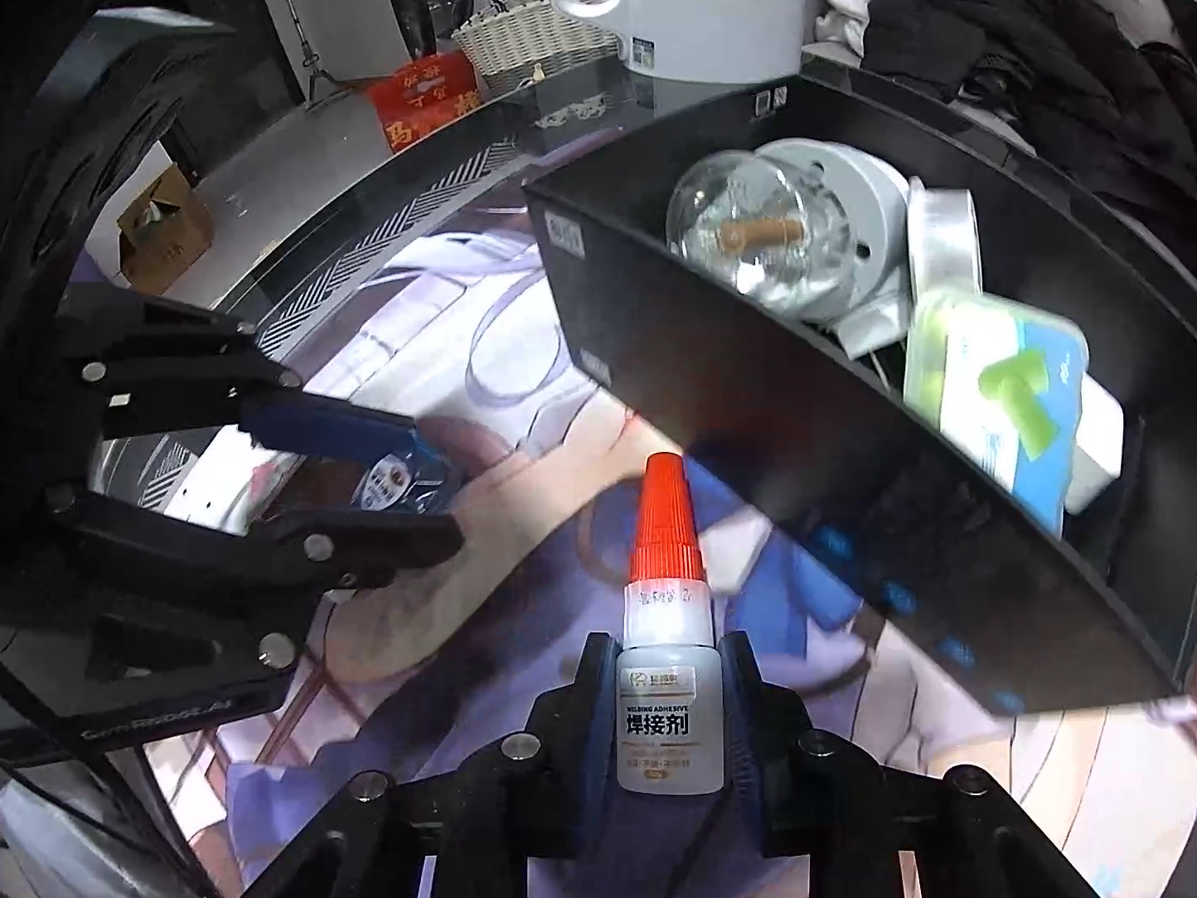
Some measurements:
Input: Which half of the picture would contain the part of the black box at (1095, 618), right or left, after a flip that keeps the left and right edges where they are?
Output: right
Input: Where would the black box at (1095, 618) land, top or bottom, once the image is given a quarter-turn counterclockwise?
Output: top
